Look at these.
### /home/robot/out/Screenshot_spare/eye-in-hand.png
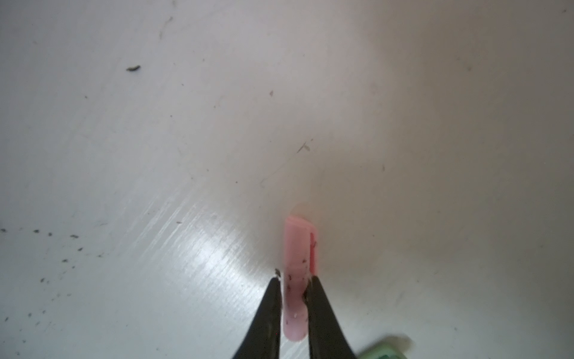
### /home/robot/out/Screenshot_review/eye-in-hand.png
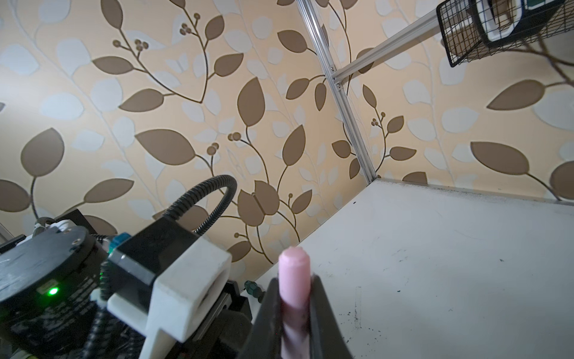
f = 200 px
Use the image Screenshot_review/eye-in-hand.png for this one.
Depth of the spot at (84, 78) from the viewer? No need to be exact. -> 516 mm
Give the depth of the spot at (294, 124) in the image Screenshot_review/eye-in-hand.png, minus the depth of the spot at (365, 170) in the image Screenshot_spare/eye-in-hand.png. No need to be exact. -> 656 mm
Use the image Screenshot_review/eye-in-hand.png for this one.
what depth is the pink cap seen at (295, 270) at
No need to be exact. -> 78 mm
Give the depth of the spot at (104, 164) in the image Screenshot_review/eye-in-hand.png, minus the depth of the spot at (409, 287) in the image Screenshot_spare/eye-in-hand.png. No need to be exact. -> 434 mm
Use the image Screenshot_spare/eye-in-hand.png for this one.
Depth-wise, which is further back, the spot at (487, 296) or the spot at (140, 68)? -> the spot at (487, 296)
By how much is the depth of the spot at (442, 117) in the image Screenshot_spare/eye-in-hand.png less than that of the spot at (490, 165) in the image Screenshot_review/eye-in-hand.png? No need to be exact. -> 398 mm
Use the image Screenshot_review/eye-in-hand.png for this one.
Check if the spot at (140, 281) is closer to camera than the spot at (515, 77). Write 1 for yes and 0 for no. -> 1
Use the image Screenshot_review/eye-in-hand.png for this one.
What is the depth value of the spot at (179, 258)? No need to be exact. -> 95 mm
